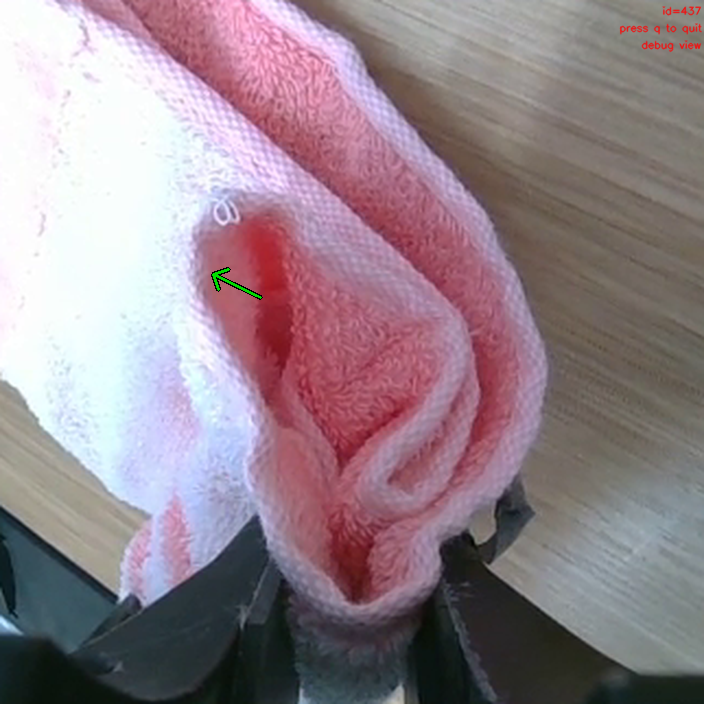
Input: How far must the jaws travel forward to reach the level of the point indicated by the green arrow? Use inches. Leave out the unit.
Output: 0.6
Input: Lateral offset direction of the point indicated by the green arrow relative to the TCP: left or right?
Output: left
